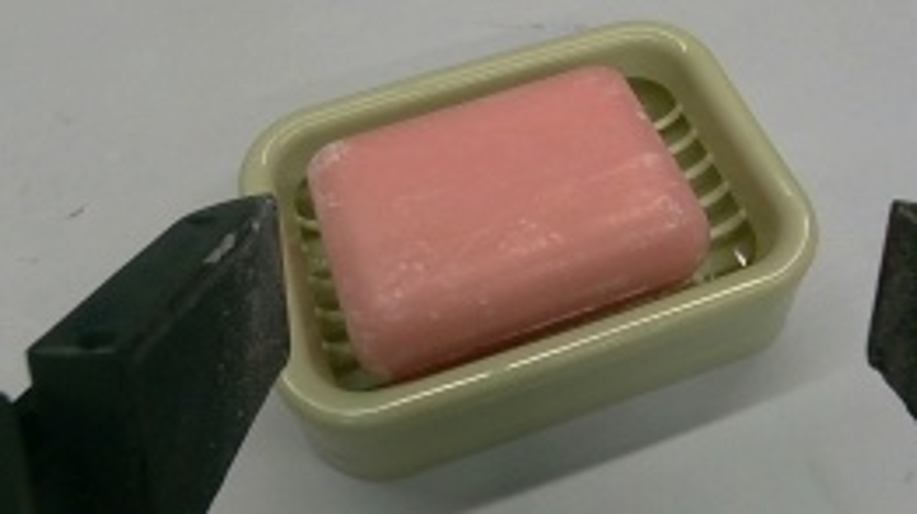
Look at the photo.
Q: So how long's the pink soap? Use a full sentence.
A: Judging from the image, the pink soap is about 75 mm long.
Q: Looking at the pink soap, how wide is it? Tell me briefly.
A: The true width of the pink soap is 52 mm.
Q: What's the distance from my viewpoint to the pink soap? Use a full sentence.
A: The camera's distance to the pink soap comes out to 156 mm.
